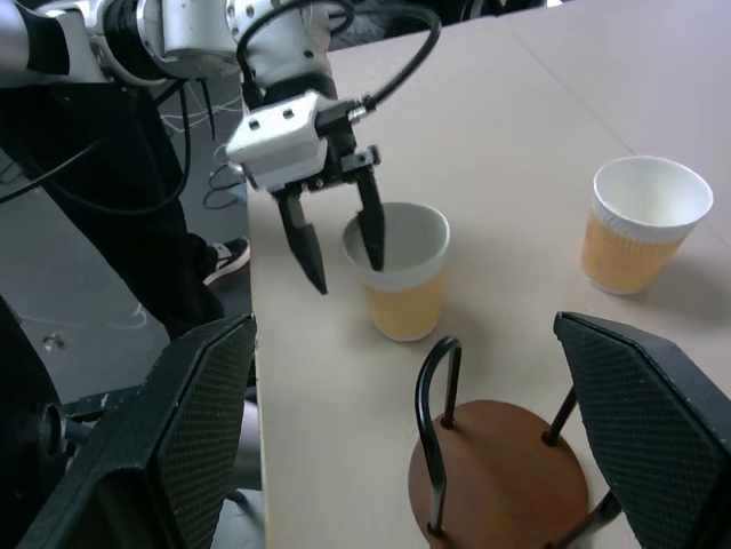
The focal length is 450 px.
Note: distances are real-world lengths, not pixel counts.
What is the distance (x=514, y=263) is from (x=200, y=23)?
296mm

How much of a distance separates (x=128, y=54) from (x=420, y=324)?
30.1 cm

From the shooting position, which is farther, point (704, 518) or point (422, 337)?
point (422, 337)

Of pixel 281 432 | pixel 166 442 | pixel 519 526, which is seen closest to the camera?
pixel 166 442

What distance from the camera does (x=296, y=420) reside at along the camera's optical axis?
0.324m

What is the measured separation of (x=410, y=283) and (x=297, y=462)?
143mm

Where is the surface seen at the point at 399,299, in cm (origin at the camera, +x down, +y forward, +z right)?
(1.6, 30.7, 2.7)

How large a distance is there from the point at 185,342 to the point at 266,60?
23.7 cm

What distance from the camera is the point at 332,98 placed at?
28.4cm

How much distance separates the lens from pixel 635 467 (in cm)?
7.4

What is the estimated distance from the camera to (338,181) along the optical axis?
0.295 metres

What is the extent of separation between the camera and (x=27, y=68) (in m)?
0.324

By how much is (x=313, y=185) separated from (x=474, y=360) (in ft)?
0.558

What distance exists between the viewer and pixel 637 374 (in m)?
0.073

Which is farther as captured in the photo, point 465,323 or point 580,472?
point 465,323

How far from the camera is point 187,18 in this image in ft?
0.951

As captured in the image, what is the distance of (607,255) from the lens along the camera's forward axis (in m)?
0.330

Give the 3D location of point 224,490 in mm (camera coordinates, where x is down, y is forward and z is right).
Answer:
(38, 80, -24)

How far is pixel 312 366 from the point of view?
1.142 ft

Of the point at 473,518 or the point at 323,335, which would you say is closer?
the point at 473,518

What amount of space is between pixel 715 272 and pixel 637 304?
71 millimetres

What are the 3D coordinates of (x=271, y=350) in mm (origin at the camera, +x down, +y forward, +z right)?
(60, 362, -71)

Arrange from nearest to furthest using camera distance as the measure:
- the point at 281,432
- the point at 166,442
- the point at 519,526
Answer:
the point at 166,442
the point at 519,526
the point at 281,432
